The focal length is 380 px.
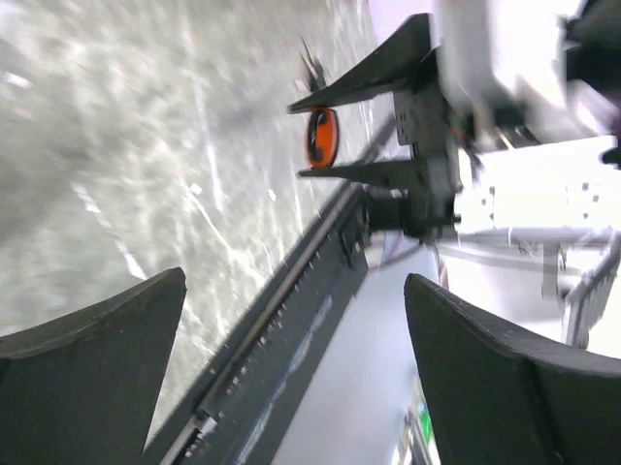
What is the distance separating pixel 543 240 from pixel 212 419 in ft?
2.466

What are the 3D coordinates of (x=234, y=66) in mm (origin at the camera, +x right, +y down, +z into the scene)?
(-74, -166, 373)

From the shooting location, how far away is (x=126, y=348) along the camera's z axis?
0.102 metres

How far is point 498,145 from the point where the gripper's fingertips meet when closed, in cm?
15.2

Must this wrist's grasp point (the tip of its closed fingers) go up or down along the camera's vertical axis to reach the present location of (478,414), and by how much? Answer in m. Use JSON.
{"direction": "down", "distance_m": 0.022}

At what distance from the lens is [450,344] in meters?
0.100

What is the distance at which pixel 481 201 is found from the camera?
506 millimetres

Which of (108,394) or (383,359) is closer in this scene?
(108,394)

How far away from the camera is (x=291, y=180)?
454 mm

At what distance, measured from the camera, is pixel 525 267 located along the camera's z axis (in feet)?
3.303

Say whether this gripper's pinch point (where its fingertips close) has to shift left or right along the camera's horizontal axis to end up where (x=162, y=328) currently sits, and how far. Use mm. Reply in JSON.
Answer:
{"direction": "left", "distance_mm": 43}

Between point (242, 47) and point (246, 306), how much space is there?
262mm

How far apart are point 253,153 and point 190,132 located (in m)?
0.082

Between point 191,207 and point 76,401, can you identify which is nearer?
point 76,401

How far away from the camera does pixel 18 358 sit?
0.065 meters

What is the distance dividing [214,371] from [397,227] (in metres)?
0.349

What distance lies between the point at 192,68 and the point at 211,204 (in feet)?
0.393

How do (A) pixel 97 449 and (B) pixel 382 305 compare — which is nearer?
(A) pixel 97 449

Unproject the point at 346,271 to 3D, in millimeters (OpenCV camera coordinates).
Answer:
(56, 55, 565)

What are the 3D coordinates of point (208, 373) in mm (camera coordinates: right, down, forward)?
(-93, 127, 346)

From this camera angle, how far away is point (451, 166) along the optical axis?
204mm

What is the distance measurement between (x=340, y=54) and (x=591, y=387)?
22.92 inches

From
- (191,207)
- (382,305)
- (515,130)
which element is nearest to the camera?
(515,130)

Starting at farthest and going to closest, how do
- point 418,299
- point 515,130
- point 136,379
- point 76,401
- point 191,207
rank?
point 191,207 → point 515,130 → point 418,299 → point 136,379 → point 76,401

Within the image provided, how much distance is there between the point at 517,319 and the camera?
1120mm

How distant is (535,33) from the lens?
5.76 inches

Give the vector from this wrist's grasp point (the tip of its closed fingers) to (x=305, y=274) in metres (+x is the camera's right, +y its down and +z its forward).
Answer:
(0.001, 0.032, 0.327)
